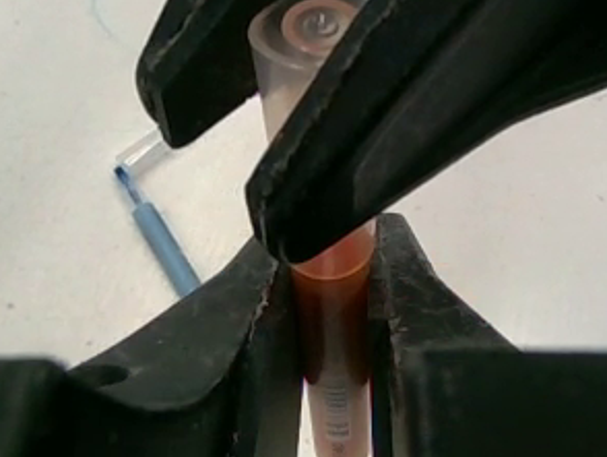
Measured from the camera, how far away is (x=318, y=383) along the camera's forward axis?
132mm

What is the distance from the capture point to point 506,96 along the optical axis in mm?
87

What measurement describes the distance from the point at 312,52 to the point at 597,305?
0.359m

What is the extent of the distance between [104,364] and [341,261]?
0.037 m

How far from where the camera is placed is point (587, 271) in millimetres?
407

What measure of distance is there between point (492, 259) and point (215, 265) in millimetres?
136

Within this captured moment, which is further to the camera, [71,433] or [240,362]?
[240,362]

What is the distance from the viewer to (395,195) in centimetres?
8.4

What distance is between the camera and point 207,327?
0.307 feet

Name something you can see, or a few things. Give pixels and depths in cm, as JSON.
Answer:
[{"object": "pink pen", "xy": [337, 387], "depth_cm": 13.2}]

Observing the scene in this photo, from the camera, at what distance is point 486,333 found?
3.52 inches

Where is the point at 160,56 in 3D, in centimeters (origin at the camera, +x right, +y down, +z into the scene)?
(-1.3, -1.6, 7.6)

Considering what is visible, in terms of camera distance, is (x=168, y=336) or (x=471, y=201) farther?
(x=471, y=201)

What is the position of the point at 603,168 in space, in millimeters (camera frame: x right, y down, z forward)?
(165, -32, 433)

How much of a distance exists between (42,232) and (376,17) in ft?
1.138

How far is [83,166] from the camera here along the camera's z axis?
0.402m

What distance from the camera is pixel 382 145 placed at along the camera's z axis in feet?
0.236

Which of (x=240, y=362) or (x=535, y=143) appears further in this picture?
(x=535, y=143)
